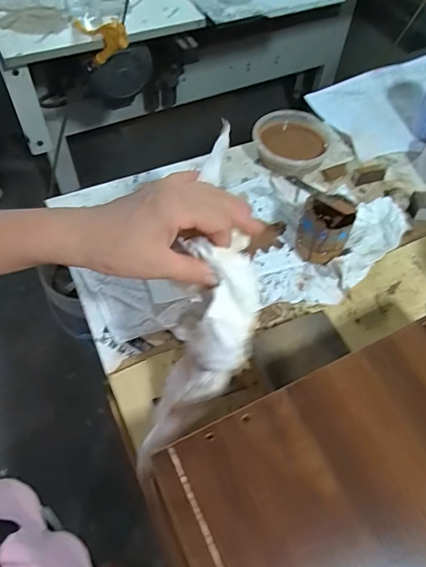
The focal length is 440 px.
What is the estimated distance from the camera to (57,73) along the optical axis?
1.18 metres

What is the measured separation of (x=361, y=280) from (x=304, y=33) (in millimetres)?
1400

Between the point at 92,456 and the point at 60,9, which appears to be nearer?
the point at 60,9

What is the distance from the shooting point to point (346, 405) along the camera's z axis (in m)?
0.37

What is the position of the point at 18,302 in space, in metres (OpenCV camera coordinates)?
(-0.640, 0.061, 1.470)

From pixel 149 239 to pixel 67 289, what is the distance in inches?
36.82

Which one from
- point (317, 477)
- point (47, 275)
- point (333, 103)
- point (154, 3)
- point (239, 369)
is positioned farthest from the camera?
point (47, 275)

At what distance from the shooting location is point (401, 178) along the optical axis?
71.6 centimetres

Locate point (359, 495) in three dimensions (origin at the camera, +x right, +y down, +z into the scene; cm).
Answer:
(10.7, 15.5, 33.4)

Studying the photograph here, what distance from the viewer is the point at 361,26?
1.63m

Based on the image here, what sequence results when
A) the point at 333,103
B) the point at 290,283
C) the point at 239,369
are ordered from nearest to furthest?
the point at 239,369 → the point at 290,283 → the point at 333,103

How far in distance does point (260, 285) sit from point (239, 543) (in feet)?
1.03

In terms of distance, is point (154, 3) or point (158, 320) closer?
point (158, 320)

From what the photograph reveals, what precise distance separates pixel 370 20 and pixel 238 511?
1815 millimetres

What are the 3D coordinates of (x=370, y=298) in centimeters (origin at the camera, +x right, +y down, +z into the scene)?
(20.1, 1.8, 56.9)

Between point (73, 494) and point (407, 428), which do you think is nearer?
point (407, 428)

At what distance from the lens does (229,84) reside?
162.3 centimetres

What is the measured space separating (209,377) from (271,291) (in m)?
0.19

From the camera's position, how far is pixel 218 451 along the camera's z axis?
345 mm

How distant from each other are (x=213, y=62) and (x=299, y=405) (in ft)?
4.74

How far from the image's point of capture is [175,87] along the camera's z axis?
146.6cm

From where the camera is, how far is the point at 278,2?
952mm

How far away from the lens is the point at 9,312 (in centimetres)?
146.9
